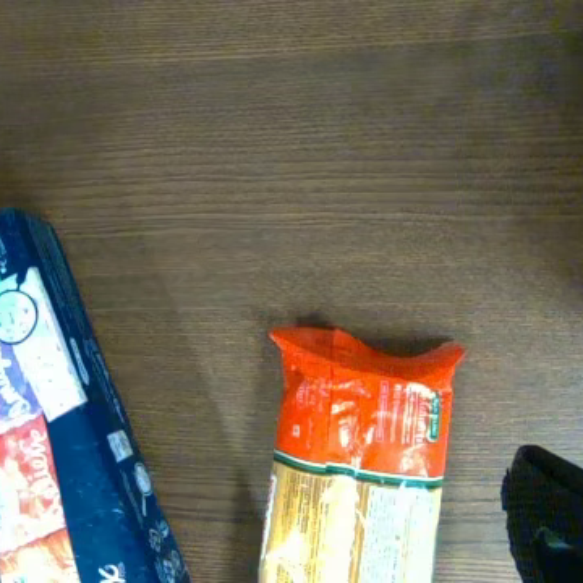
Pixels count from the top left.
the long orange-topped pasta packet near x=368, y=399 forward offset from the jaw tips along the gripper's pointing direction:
0.132 metres
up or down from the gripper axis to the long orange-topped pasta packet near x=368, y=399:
down
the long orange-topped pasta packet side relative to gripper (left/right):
right
